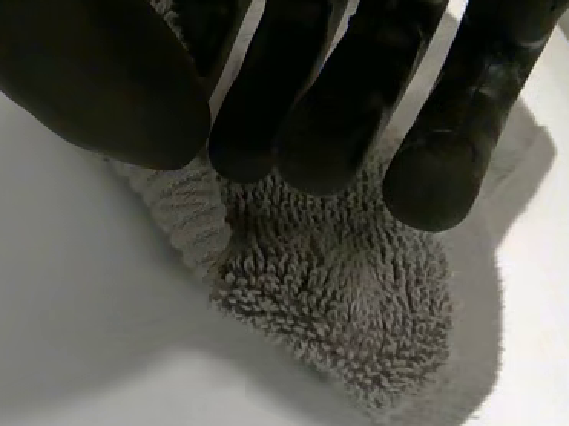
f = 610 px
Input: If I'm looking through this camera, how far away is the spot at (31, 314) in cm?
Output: The spot at (31, 314) appears at a camera distance of 10.9 cm.
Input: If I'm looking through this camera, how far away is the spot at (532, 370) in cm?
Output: The spot at (532, 370) appears at a camera distance of 23.2 cm.
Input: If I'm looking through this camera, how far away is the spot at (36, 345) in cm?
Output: The spot at (36, 345) appears at a camera distance of 10.7 cm.
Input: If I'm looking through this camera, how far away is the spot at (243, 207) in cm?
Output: The spot at (243, 207) appears at a camera distance of 14.7 cm.
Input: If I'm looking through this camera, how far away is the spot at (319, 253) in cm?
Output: The spot at (319, 253) appears at a camera distance of 15.0 cm.
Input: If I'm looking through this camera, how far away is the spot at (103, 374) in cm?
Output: The spot at (103, 374) appears at a camera distance of 11.3 cm.
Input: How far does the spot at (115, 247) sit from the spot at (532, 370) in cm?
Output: The spot at (115, 247) lies at a distance from the spot at (532, 370) of about 17.4 cm.
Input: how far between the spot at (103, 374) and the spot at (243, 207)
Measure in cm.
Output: The segment joining the spot at (103, 374) and the spot at (243, 207) has a length of 5.3 cm.
